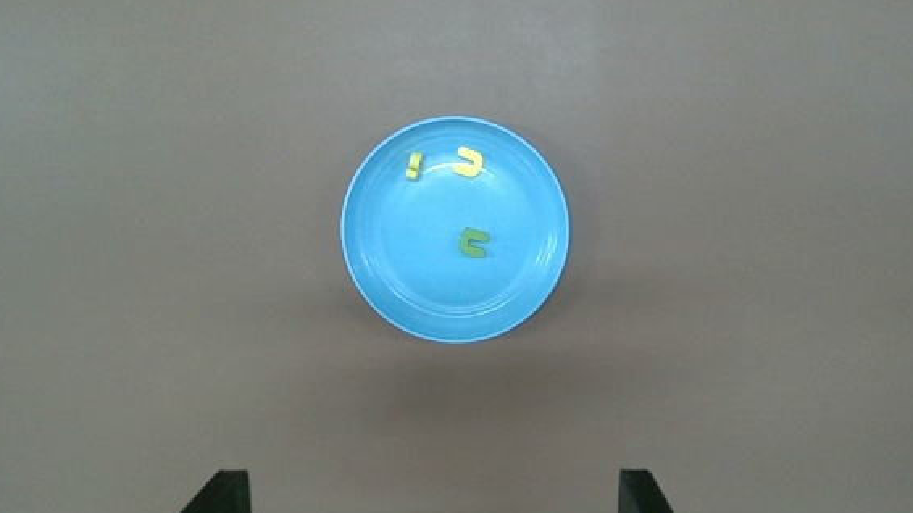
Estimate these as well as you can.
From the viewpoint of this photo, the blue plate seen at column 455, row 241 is 56 cm away.
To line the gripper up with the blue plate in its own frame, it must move 3 cm up.
